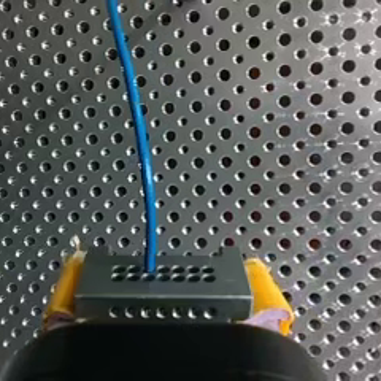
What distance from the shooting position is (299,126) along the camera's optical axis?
0.33 meters

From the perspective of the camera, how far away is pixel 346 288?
346 millimetres

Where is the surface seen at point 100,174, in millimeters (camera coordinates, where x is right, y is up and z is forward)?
(-68, 13, 361)

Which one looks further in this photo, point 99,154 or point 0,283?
point 0,283

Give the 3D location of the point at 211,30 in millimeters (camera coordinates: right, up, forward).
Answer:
(14, 110, 335)

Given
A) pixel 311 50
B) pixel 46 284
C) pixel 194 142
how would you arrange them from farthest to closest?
1. pixel 46 284
2. pixel 194 142
3. pixel 311 50

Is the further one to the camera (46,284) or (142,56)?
(46,284)

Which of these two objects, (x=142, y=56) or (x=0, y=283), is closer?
(x=142, y=56)

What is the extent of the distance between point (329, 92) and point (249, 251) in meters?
0.12

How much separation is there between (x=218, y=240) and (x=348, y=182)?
9.9 centimetres

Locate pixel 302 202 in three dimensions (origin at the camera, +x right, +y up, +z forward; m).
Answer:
(0.079, -0.009, 0.345)

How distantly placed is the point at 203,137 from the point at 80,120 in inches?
3.73

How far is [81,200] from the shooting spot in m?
0.37

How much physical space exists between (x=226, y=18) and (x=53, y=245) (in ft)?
0.71

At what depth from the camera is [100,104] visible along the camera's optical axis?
0.35 m

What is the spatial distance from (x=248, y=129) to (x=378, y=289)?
14.4 cm

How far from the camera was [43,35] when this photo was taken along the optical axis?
351mm

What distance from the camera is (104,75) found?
34.9 centimetres

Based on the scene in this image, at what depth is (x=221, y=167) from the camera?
347mm

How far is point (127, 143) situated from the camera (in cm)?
35.4

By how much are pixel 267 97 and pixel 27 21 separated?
0.605ft

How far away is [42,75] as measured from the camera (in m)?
0.36

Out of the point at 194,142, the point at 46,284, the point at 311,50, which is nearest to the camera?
the point at 311,50
